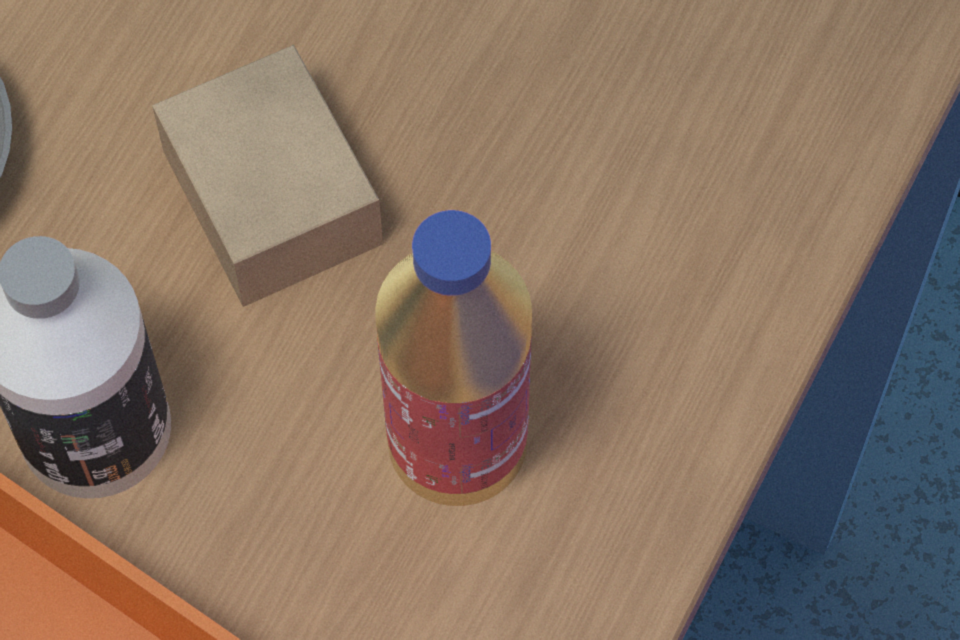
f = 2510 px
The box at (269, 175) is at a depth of 44.6 inches.
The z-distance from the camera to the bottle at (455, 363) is 38.8 inches.
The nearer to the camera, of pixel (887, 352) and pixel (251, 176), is pixel (251, 176).
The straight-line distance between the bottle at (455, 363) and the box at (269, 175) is 7.5 inches.
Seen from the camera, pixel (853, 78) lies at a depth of 47.5 inches.
